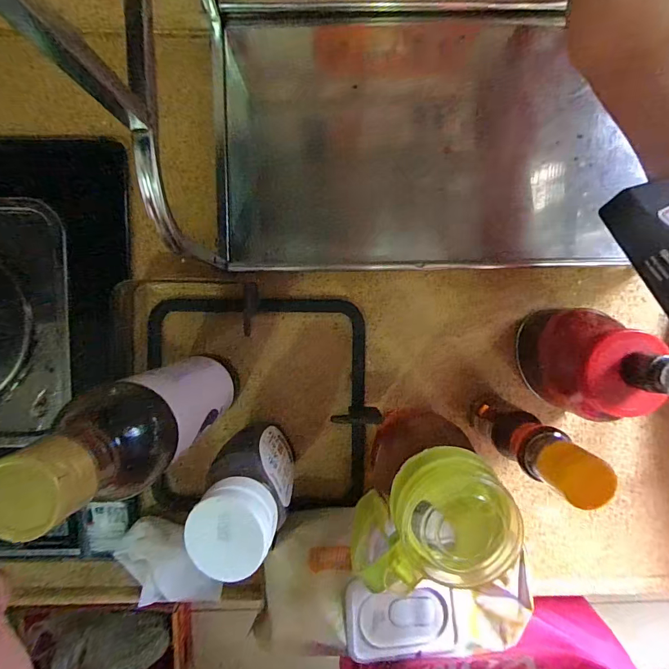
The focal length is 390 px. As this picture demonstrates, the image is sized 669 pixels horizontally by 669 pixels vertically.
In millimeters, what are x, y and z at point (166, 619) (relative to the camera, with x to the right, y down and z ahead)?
(-438, 746, 1032)

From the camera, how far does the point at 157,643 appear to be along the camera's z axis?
1012mm

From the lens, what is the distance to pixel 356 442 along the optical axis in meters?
0.389

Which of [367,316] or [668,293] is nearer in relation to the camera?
[668,293]

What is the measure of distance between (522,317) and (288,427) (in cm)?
25.2

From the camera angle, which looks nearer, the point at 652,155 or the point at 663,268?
the point at 663,268

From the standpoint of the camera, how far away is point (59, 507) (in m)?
0.153

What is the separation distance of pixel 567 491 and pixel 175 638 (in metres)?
1.176

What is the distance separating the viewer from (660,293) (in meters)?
0.186

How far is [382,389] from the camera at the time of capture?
15.30 inches

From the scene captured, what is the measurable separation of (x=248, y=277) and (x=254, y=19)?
228 mm

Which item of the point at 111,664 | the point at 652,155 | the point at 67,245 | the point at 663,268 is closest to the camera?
the point at 663,268

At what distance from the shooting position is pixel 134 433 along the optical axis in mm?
206

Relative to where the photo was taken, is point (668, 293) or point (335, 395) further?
point (335, 395)

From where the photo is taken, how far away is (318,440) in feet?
1.286

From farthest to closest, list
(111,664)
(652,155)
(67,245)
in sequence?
(111,664)
(67,245)
(652,155)

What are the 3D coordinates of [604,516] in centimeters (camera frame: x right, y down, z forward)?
(27.2, 18.3, 39.8)

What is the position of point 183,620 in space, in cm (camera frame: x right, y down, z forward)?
(-39.7, 75.0, 103.5)

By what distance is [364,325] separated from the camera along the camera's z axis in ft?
1.257

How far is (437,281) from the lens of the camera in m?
0.383

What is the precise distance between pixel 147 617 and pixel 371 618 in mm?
972

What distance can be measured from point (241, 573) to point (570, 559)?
35.1cm

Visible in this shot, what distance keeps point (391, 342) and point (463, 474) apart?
0.161 m
